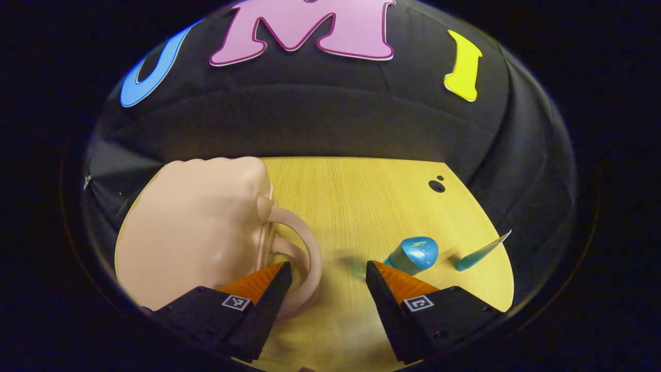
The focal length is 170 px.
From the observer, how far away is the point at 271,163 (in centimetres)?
44.7

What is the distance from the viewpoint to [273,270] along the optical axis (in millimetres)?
122

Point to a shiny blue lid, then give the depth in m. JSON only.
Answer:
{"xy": [416, 254], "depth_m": 0.135}

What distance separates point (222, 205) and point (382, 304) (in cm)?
18.0

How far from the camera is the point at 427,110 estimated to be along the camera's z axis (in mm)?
322

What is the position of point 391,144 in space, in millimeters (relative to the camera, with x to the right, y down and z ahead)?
(169, -142, 421)

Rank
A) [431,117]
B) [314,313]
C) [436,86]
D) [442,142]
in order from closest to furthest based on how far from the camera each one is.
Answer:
[314,313] → [436,86] → [431,117] → [442,142]

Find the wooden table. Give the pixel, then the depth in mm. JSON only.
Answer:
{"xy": [357, 206], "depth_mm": 353}

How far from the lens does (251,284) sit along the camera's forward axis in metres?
0.093

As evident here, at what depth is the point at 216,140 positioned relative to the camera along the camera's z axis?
1.113 ft

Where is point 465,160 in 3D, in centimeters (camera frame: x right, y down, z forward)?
(51.9, -12.8, 47.4)

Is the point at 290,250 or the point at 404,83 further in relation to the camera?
the point at 404,83

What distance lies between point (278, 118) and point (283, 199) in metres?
0.206

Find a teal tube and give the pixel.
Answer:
(480, 253)

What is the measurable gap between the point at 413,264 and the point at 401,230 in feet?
0.621

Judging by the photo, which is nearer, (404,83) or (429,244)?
(429,244)

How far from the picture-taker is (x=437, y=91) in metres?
0.271

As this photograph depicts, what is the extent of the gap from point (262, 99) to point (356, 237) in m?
0.369

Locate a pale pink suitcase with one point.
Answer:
(196, 227)

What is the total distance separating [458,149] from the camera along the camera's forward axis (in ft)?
1.406

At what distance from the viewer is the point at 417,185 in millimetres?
422
